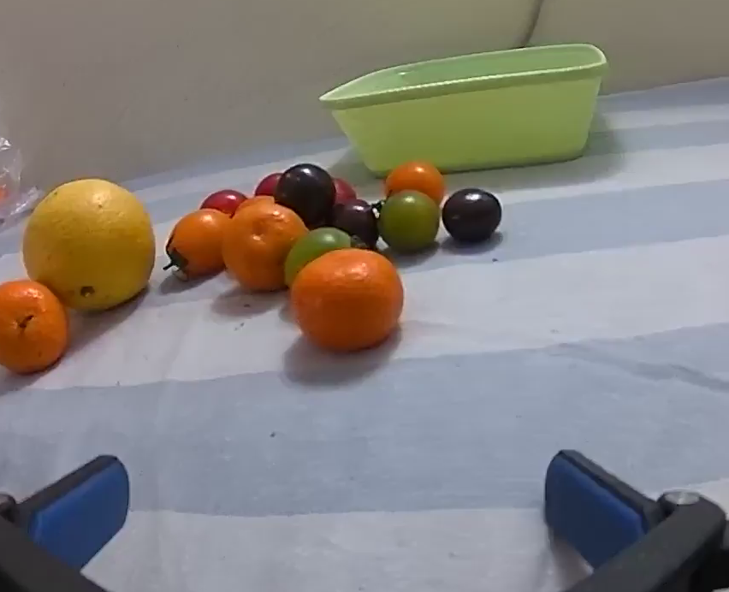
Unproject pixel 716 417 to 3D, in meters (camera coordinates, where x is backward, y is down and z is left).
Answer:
(-0.159, 0.034, -0.101)

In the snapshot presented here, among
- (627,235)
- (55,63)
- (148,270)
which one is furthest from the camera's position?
(55,63)

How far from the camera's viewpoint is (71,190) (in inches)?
11.01

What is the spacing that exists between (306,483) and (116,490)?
6.4 cm

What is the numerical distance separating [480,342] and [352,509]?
7.9 cm

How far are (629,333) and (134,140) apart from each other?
0.526 meters

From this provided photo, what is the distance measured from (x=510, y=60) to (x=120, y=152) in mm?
382

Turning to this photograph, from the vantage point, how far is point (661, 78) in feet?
1.723

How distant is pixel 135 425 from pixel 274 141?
417 millimetres

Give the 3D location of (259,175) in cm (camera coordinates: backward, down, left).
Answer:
(-48.2, -9.3, 8.0)

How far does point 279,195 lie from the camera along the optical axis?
0.294 meters

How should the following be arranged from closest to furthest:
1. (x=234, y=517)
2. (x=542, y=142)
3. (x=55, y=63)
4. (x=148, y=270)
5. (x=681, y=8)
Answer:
1. (x=234, y=517)
2. (x=148, y=270)
3. (x=542, y=142)
4. (x=681, y=8)
5. (x=55, y=63)

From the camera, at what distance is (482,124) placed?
35.2 cm

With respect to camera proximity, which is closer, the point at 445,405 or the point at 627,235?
the point at 445,405

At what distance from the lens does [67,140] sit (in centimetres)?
59.0

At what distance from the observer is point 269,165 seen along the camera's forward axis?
1.663ft

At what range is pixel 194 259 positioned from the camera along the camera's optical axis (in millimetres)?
306

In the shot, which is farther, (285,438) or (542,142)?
(542,142)

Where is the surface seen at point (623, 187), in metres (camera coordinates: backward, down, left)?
(-0.309, -0.056, -0.135)

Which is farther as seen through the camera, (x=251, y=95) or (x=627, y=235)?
(x=251, y=95)

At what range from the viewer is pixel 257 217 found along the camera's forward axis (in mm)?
271

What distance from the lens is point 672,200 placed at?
0.284m
